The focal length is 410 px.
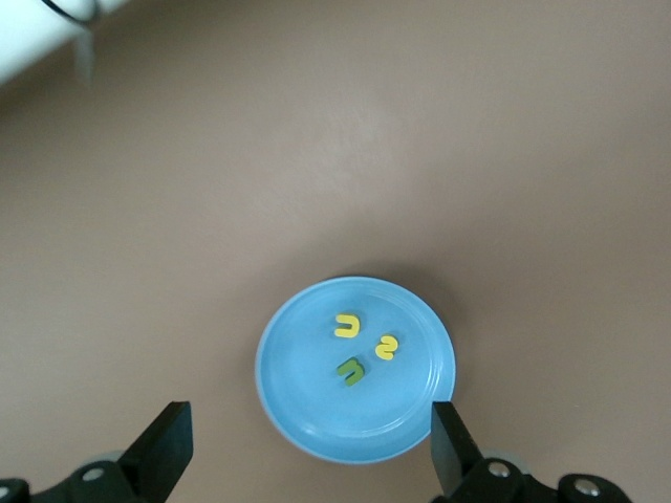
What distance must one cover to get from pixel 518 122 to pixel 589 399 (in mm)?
300

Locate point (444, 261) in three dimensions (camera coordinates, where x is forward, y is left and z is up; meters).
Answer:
(0.413, -0.107, -0.005)

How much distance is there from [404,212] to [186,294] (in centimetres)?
24.2

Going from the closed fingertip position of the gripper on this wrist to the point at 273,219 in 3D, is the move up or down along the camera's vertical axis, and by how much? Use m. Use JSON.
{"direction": "up", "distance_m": 0.099}

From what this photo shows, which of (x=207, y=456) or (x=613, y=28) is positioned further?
(x=207, y=456)

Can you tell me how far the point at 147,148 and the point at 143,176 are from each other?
2.9 cm

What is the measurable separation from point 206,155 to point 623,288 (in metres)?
0.44

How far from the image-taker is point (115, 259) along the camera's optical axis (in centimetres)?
42.2

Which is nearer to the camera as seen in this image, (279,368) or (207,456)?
(279,368)

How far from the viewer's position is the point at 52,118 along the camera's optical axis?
1.329 ft

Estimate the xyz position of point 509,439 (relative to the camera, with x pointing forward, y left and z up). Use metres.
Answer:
(0.437, -0.185, -0.199)

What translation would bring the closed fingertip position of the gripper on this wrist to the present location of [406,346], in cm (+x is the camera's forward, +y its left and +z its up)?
(25.2, -7.9, -3.0)

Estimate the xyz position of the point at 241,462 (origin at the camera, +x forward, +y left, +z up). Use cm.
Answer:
(45.1, 10.8, -23.1)

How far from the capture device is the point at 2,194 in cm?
41.7

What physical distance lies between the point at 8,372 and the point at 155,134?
0.31 metres

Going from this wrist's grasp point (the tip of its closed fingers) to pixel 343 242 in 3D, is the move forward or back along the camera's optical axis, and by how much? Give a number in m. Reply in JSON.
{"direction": "forward", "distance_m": 0.248}

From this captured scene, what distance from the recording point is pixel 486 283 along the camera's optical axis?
0.41m

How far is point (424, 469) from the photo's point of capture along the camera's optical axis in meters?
0.45

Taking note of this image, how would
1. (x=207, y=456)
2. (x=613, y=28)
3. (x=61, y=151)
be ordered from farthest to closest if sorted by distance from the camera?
(x=207, y=456) > (x=61, y=151) > (x=613, y=28)

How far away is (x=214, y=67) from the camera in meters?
0.39

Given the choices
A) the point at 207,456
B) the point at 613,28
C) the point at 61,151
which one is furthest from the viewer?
the point at 207,456

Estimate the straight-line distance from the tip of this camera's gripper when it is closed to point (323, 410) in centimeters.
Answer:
28.2

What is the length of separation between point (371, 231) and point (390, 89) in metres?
0.14

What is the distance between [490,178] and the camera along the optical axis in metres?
0.40

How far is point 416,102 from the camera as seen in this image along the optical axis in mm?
392

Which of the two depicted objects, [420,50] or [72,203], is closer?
[420,50]

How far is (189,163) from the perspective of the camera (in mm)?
406
